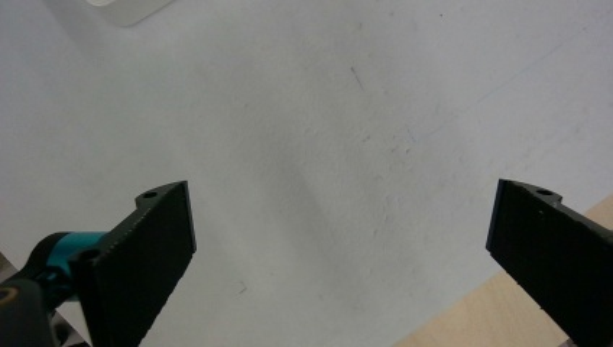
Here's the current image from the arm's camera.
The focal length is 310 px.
| pixel column 318, row 328 depth | 21.7 cm |
| pixel column 143, row 181 camera depth | 18.8 cm |
| farther item, pixel column 127, row 191 vs pixel column 421, row 275 | pixel column 421, row 275 |
| pixel column 473, row 177 depth | 21.6 cm |
| pixel column 127, row 191 → pixel column 143, row 181 length | 1.1 cm |
